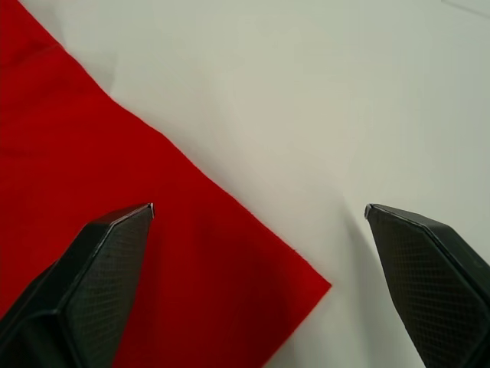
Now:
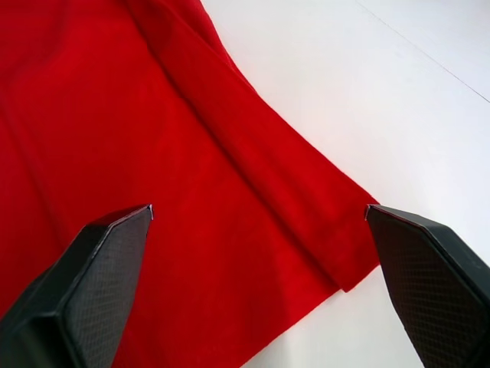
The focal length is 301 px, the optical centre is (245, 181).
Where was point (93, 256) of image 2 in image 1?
on the gripper
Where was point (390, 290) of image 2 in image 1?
on the gripper
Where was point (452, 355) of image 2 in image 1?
on the gripper
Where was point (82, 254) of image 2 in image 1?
on the gripper
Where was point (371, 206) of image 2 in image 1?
on the gripper
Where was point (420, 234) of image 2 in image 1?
on the gripper
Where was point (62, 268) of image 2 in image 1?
on the gripper
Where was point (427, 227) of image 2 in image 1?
on the gripper
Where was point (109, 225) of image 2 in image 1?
on the gripper
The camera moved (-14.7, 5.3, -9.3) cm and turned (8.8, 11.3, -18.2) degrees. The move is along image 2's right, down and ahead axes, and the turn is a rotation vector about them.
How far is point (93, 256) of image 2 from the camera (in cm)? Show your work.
Same point in image 1: it moves with the camera, so can't triangulate
Estimated depth: about 6.2 cm
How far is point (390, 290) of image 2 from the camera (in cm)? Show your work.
Same point in image 1: it moves with the camera, so can't triangulate
Estimated depth: about 9.0 cm
